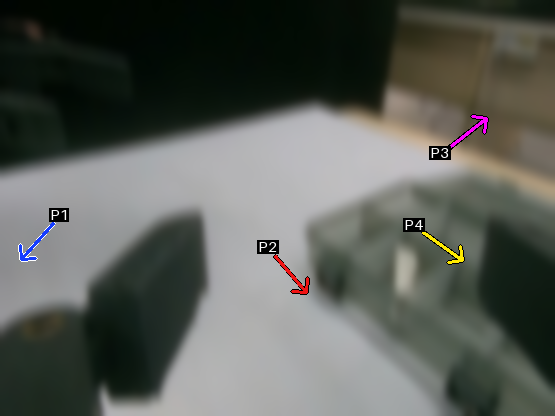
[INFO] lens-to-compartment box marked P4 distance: 10.1 inches
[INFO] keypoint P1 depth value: 13.1 inches
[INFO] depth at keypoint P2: 11.5 inches
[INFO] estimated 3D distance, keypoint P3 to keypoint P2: 67.6 inches
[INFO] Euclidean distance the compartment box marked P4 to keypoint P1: 13.9 inches
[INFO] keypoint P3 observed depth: 64.9 inches
